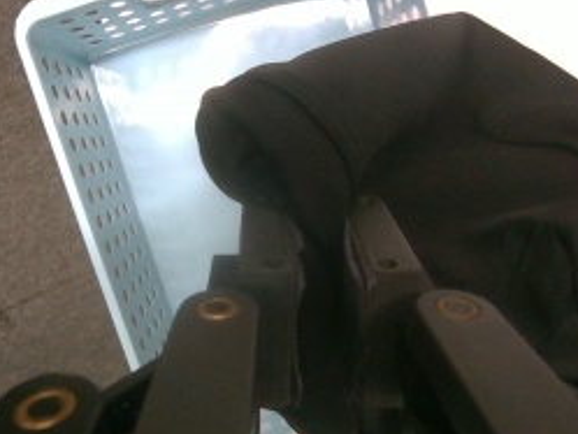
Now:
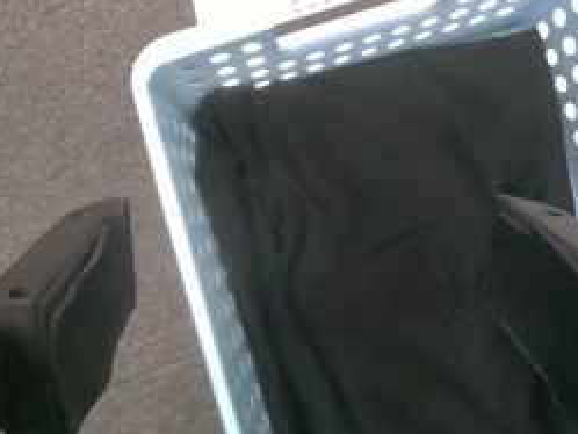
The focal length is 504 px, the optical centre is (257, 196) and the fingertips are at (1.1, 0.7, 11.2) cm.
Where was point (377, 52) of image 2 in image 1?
[238, 0]
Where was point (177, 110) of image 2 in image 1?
[66, 55]
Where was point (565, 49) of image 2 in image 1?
[386, 4]
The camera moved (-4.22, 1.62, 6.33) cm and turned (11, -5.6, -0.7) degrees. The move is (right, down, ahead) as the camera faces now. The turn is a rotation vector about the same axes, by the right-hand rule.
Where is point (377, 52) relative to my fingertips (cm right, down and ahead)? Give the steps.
Same point in image 1: (238, 0)
Lens distortion: small
With the camera's turn undone = (238, 0) rotated by (-11, 5.6, 0.7) degrees = (289, 105)
Disparity in x = 289 - 377 = -88 px
Pixels from centre = 289 - 257 = 32 px
Depth = (focal length · move right - pixels from centre · move ahead) / disparity = (504 · (-4.22) - 32 · 6.33) / (-88) = (-2126.88 - 202.56) / (-88) = -2329.44 / (-88) = 26.5 cm
Right of the camera = (x - centre x) · depth / focal length = (377 - 257) · 26.5 / 504 = 6.3 cm
Down from the camera = (y - centre y) · depth / focal length = (52 - 196) · 26.5 / 504 = -7.6 cm
From the fingertips = (right, down, depth) - fingertips = (6.3, -7.6, 26.5) - (1.1, 0.7, 11.2) = (5.2, -8.3, 15.3) cm
Would the fingertips close on that exact spot? no
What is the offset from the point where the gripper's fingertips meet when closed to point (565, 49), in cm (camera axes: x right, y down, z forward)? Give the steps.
Same point in image 1: (386, 4)
Lens distortion: small
With the camera's turn undone = (386, 4) rotated by (-11, 5.6, 0.7) degrees = (434, 106)
Disparity in x = 434 - 565 = -131 px
Pixels from centre = 434 - 257 = 177 px
Depth = (focal length · move right - pixels from centre · move ahead) / disparity = (504 · (-4.22) - 177 · 6.33) / (-131) = (-2126.88 - 1120.41) / (-131) = -3247.29 / (-131) = 24.8 cm
Right of the camera ≈ 15.3 cm
Down from the camera ≈ -7.3 cm
From the fingertips = (right, down, depth) - fingertips = (15.3, -7.3, 24.8) - (1.1, 0.7, 11.2) = (14.2, -8.0, 13.6) cm
Would the fingertips close on that exact spot? no
